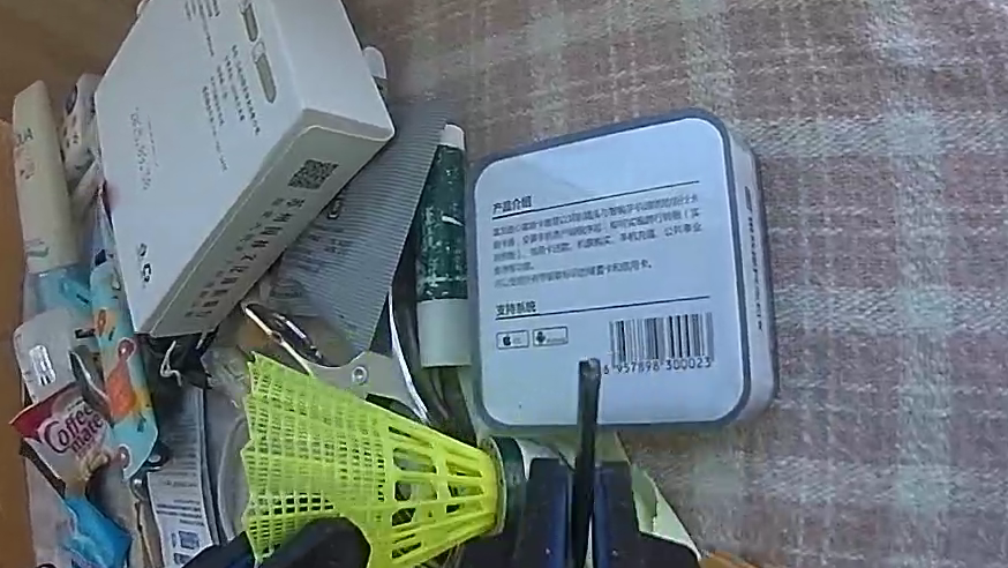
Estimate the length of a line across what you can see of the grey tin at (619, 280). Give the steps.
True size: about 6.6 cm
Endpoints: (608, 129), (630, 427)
Size in pixels = sqrt((630 - 608)^2 + (427 - 129)^2) = 299 px
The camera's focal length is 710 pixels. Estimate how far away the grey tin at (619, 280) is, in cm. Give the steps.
Depth = focal length * true size / size in pixels = 710 * 6.6 / 299 = 15.7 cm
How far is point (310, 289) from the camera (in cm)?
20.0
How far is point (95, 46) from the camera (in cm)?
32.8
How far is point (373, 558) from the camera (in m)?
0.14
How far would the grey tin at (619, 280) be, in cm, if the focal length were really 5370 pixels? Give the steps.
Depth = focal length * true size / size in pixels = 5370 * 6.6 / 299 = 118.5 cm
